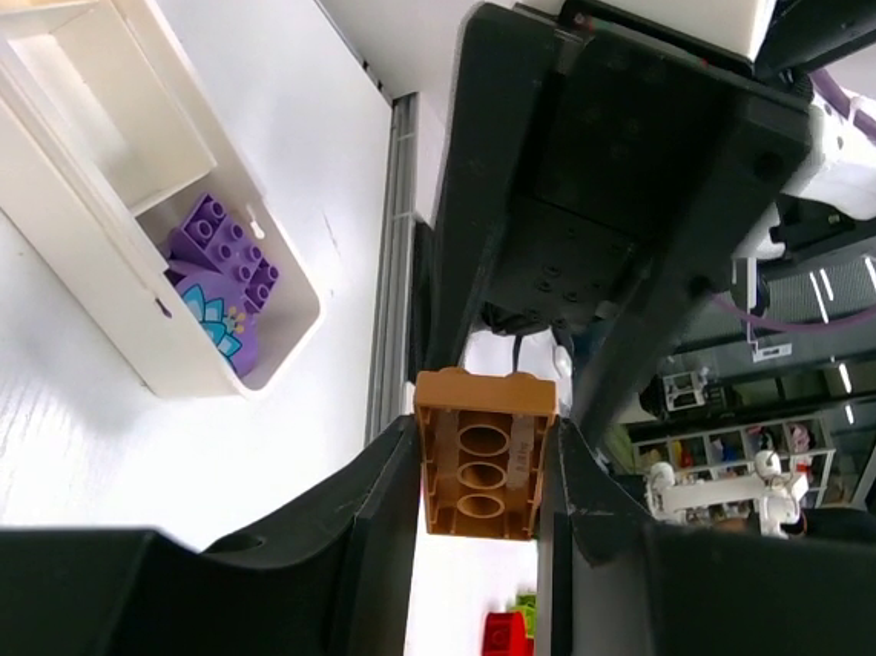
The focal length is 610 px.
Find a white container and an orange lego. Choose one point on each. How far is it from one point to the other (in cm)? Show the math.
White container: at (114, 140), depth ~ 31.6 cm
Orange lego: at (482, 423), depth ~ 13.7 cm
Gap in the image plane ~ 23.8 cm
Depth gap = 31.6 - 13.7 = 17.9 cm
Distance = sqrt(gap in the image plane**2 + depth gap**2) = sqrt(23.8**2 + 17.9**2) = 29.8 cm
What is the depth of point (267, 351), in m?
0.335
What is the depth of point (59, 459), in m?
0.262
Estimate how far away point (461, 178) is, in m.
0.152
